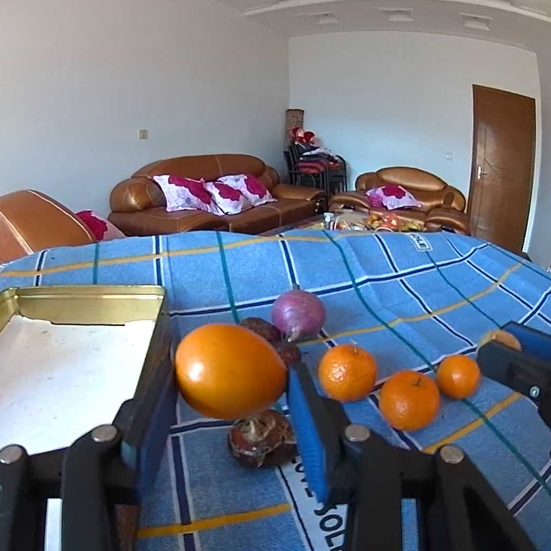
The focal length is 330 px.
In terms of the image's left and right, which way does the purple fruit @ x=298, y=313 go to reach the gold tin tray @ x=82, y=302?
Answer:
left
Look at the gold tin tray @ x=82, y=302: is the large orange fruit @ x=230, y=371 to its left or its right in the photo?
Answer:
right
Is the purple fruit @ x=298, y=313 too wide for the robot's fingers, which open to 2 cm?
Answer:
yep
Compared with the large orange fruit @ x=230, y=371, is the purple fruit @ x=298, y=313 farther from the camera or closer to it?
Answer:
farther
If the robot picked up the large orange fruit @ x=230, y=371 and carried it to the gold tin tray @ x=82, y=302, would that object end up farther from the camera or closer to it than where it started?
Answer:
farther
